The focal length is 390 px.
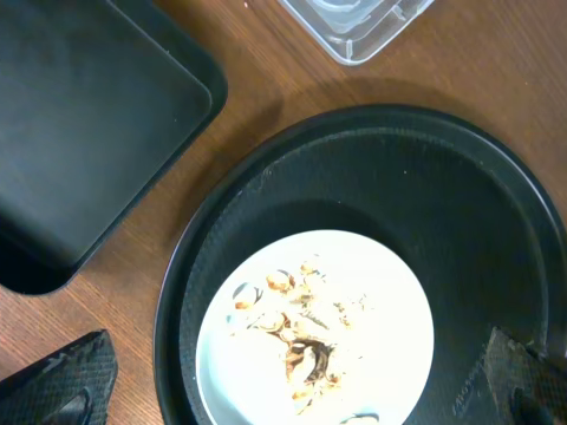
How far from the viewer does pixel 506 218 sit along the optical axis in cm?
33.5

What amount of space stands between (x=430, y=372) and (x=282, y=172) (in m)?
0.219

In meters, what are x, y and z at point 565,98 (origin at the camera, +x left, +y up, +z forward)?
(-0.266, 0.108, 0.345)

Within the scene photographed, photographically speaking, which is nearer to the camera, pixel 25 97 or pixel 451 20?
pixel 25 97

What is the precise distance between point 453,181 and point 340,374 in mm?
188

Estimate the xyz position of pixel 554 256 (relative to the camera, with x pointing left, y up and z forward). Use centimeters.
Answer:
(-24.8, -4.1, 33.4)

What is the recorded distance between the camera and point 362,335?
30.6 centimetres

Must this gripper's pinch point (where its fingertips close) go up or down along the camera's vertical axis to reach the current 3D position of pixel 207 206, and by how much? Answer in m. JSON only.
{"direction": "up", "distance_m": 0.038}

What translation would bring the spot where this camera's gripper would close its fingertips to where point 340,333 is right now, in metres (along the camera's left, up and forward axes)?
(-0.041, -0.062, 0.206)

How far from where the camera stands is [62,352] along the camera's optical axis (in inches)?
3.20

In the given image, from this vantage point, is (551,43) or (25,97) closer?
(25,97)

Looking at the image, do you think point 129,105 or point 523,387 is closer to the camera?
point 523,387

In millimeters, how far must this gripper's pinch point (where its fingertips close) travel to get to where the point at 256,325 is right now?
208

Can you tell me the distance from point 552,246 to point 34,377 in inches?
15.35

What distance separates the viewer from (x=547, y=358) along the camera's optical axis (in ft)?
0.233

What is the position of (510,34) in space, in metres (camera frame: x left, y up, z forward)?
(-0.204, 0.160, 0.331)

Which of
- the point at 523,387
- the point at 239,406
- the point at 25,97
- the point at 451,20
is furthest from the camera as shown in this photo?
the point at 451,20

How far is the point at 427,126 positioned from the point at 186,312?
9.42 inches

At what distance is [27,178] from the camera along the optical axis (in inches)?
10.50

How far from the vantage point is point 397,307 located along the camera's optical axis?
0.314 m

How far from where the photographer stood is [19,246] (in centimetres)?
26.8

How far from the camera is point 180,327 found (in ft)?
0.945

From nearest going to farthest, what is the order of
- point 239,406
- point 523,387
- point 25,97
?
point 523,387 → point 25,97 → point 239,406

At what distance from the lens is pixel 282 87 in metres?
0.296

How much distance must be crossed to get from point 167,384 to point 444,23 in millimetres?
364

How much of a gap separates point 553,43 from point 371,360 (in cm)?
33.3

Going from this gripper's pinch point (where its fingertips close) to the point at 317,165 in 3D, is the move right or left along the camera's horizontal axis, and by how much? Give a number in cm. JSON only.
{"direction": "right", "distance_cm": 2.2}
